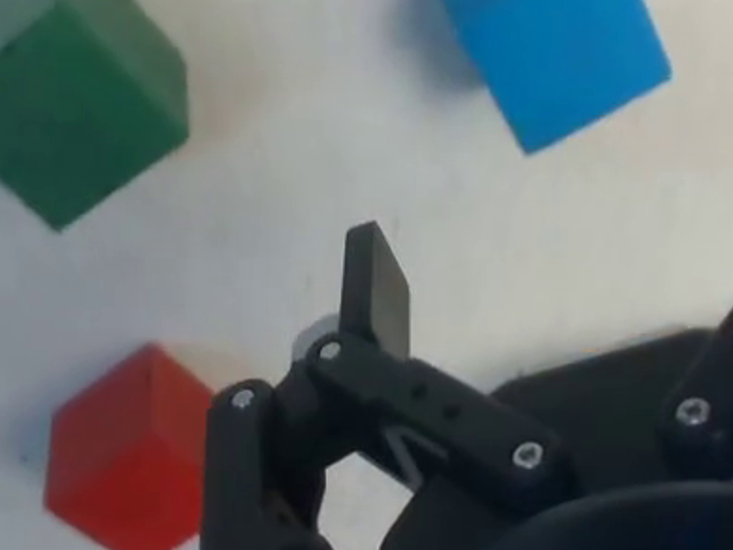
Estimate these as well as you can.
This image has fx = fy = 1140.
What's the camera's distance to the green block @ (61,76)?
about 12.1in
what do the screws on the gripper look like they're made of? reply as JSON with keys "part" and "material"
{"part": "screws", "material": "metal"}
What's the distance to the surface at (319,112) from the camera position?
about 14.9in
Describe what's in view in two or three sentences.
Three blocks sit on a pale, whitish surface: green at the upper left, blue at the upper right and red at the lower left. A black gripper with visible screws reaches in from the bottom and right, partly covering the red block.
Where along the depth axis is the blue block @ (551,8), counting from the camera?
about 12.5in
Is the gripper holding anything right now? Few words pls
No, nothing held.
